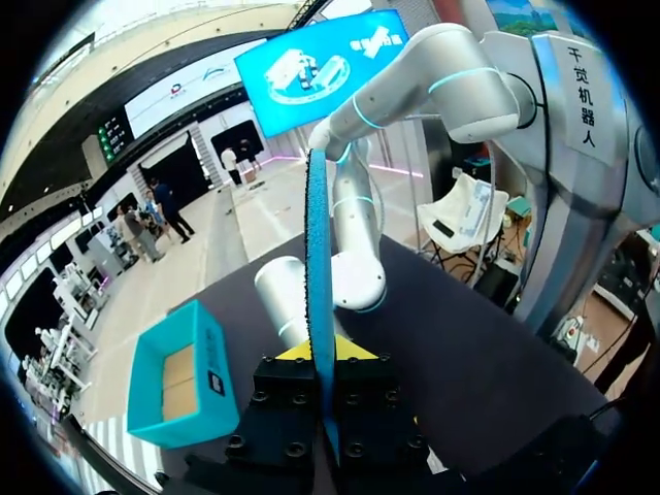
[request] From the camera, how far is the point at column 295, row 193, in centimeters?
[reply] 402 cm.
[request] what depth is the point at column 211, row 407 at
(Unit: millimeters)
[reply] Its depth is about 306 mm.
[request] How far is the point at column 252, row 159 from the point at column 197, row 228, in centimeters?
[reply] Roughly 324 cm in a straight line.
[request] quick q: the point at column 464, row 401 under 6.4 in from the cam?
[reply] Nope
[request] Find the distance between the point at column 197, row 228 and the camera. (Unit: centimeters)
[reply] About 468 cm from the camera.
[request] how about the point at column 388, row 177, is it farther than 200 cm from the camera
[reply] Yep
